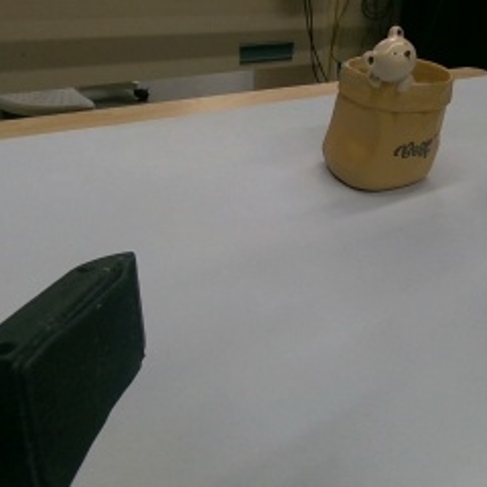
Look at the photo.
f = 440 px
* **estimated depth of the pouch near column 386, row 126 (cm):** 29
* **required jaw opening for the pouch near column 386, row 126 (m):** 0.07
